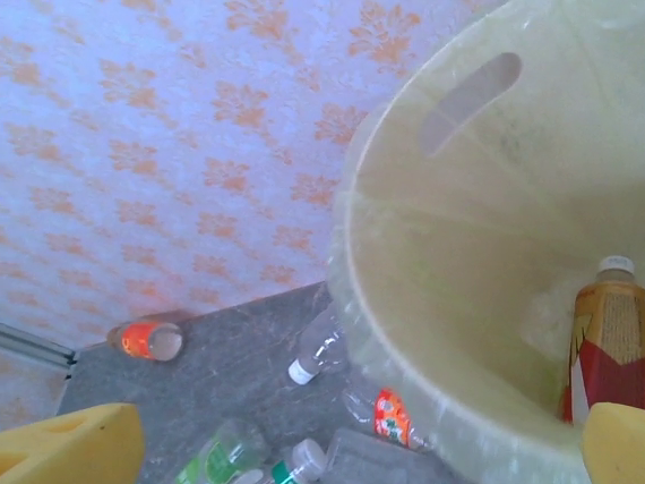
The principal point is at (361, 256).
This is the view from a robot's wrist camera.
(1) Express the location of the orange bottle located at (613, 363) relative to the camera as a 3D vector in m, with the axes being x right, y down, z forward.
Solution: (0.193, 0.081, 0.335)
